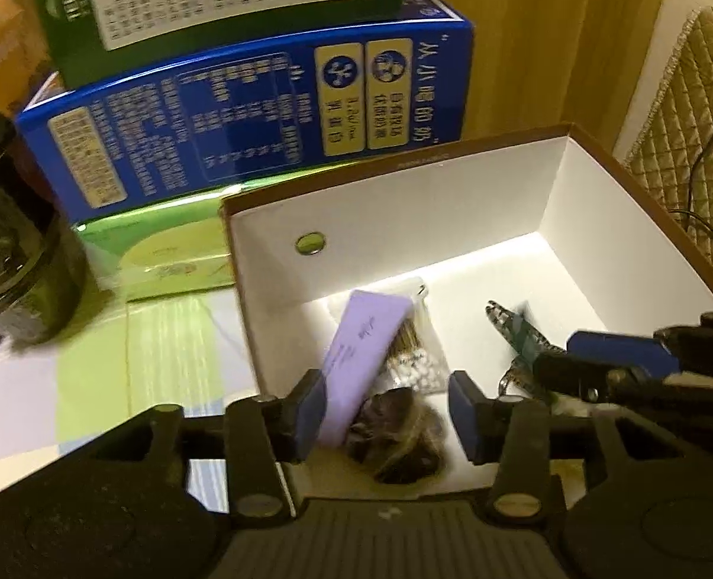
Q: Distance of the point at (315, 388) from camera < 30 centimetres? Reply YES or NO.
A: YES
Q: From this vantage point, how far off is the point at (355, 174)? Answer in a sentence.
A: The camera is separated from the point at (355, 174) by 25.1 centimetres.
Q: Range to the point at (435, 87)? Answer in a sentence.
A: In camera coordinates, the point at (435, 87) has a depth of 24.7 centimetres.
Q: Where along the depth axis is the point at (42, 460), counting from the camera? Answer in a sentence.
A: Along the camera's viewing axis, the point at (42, 460) is 25.8 centimetres out.
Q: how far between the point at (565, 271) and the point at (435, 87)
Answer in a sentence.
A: A straight line from the point at (565, 271) to the point at (435, 87) would be 18.9 centimetres long.
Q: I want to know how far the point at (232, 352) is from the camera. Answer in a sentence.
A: In this image, the depth of the point at (232, 352) is roughly 31.3 centimetres.
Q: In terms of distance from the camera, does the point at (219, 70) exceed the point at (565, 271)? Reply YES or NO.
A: NO
